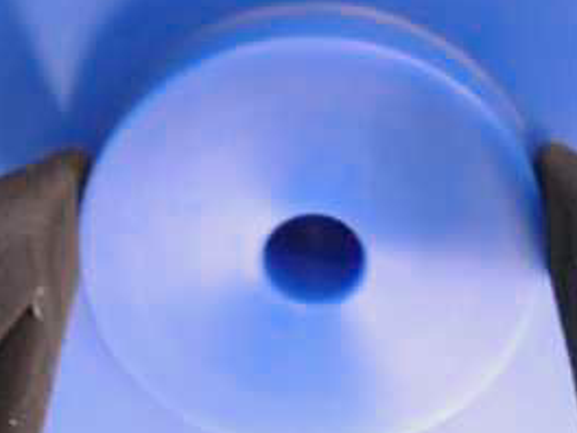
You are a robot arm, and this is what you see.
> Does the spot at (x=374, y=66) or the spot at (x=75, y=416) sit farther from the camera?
The spot at (x=75, y=416) is further away.
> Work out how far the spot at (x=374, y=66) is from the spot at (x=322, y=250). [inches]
Straight line: 1 inch.
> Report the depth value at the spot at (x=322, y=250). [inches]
6 inches from the camera.
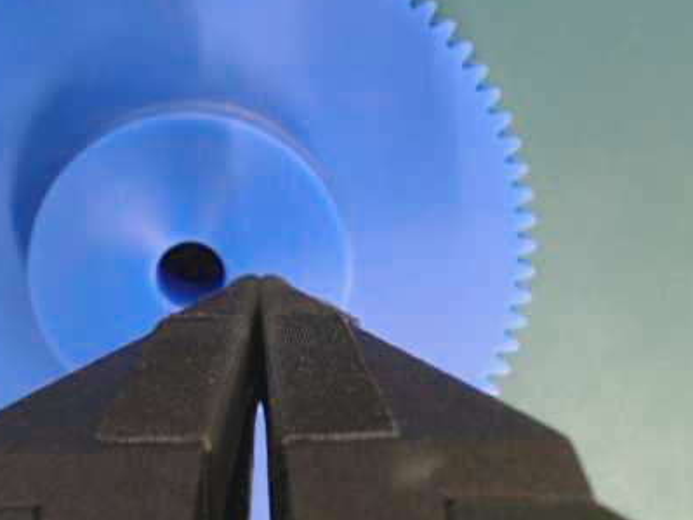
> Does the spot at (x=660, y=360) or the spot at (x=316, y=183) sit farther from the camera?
The spot at (x=660, y=360) is further away.
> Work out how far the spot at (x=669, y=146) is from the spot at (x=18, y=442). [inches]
Straight line: 7 inches.
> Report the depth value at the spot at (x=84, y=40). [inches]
8 inches from the camera.
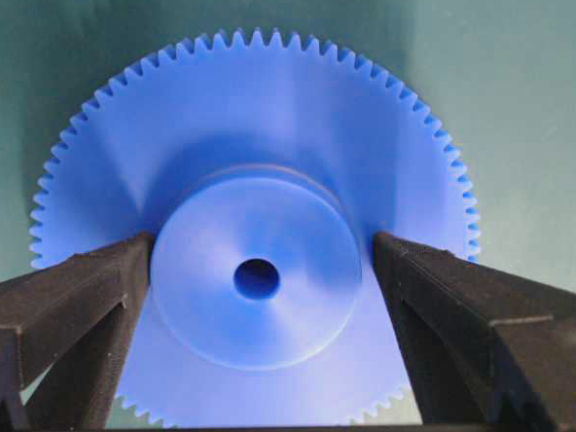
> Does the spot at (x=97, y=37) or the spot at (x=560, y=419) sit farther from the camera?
The spot at (x=97, y=37) is further away.
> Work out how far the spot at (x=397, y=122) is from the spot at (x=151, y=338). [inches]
Straight line: 4 inches.
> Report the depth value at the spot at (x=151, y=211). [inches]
7 inches from the camera.
